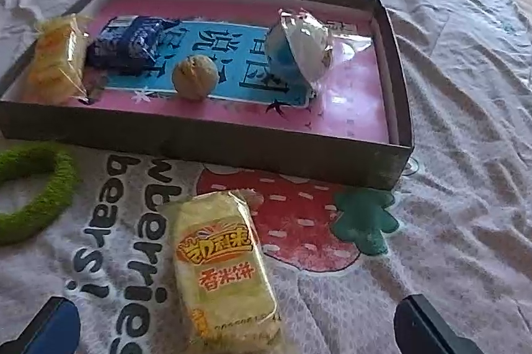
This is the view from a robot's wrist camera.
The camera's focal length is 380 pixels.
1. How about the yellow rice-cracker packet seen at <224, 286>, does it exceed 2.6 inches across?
No
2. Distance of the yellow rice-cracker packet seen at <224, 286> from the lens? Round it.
That's 6 inches.
